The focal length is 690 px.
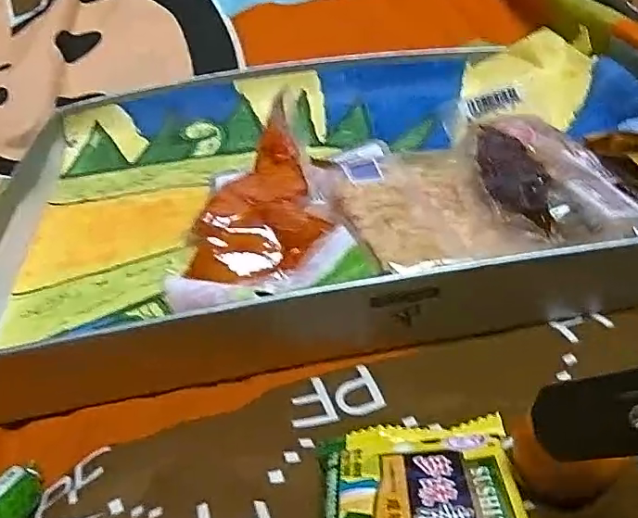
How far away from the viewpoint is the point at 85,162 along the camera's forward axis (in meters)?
0.422

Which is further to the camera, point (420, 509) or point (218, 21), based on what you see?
point (218, 21)

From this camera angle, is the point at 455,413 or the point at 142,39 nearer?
the point at 455,413

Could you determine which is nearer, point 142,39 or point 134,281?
point 134,281

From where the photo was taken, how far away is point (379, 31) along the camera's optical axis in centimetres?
49.9

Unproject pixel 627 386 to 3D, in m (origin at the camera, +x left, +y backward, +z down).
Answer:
(-0.054, -0.111, 0.021)

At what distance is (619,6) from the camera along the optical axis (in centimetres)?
49.3

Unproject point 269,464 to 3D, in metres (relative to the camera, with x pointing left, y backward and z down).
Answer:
(0.016, -0.201, 0.061)

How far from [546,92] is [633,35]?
0.073 m

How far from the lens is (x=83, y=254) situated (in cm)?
33.6

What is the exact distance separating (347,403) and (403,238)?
2.87 inches

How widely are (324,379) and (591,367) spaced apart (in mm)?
93

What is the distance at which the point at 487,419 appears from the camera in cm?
20.3

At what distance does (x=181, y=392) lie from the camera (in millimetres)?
244

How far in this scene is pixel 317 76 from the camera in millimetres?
441

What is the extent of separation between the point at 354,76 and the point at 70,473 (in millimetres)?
312

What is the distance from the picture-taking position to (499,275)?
0.234 meters

